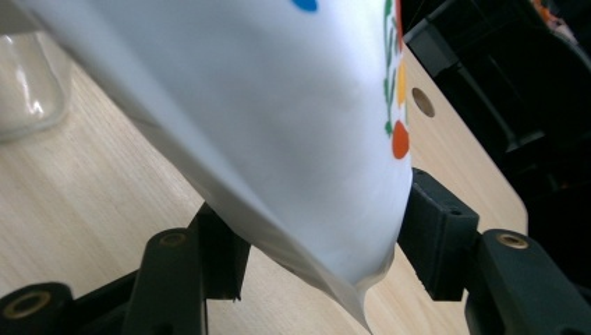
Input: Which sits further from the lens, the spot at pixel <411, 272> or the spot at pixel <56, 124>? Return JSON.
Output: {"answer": "spot at pixel <411, 272>"}
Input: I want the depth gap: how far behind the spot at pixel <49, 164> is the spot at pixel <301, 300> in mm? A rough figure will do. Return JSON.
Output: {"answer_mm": 48}
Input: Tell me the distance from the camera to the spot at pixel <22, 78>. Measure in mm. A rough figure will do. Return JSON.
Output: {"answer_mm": 150}
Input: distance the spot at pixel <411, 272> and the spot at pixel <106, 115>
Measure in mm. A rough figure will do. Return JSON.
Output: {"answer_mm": 258}
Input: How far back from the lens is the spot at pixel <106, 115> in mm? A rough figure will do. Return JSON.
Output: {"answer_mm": 167}
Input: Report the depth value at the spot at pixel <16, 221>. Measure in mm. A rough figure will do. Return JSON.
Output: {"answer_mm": 128}
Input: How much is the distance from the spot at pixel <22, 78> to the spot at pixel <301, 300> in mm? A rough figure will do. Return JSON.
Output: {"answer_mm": 194}
